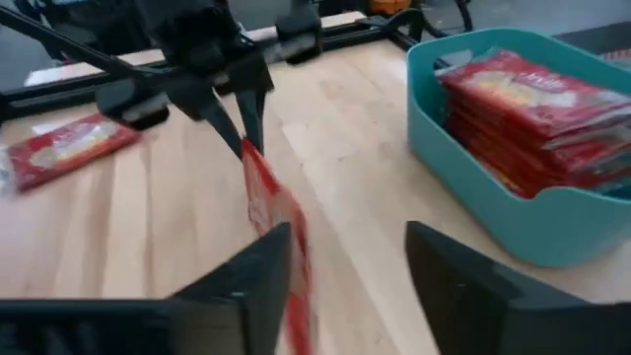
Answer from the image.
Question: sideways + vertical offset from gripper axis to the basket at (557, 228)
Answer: Right: 17.6cm and down: 6.7cm

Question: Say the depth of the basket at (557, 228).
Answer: Approximately 24.5cm

